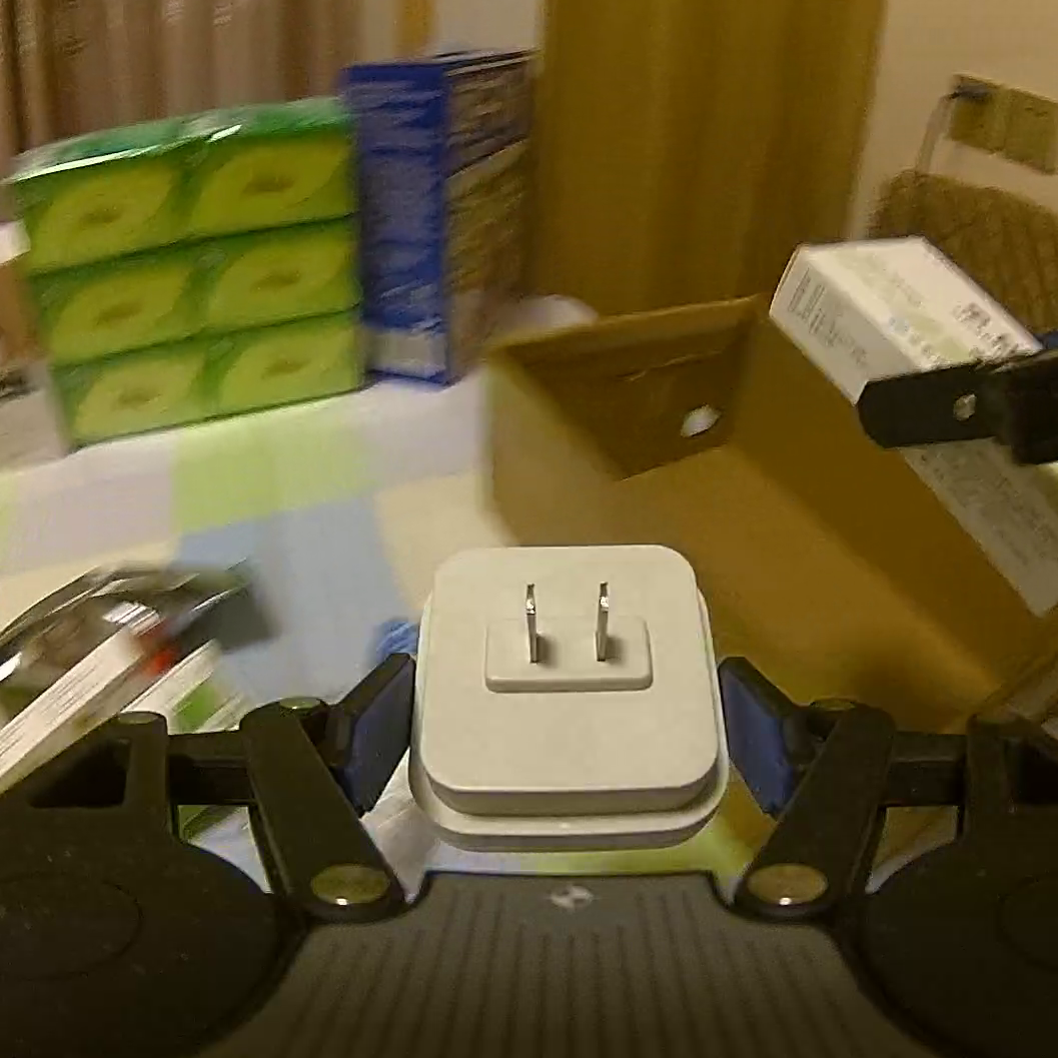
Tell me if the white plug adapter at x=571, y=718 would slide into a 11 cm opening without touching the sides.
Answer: Yes
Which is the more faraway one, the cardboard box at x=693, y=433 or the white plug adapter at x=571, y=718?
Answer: The cardboard box
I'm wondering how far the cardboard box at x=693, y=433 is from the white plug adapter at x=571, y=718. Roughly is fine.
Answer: 46 cm
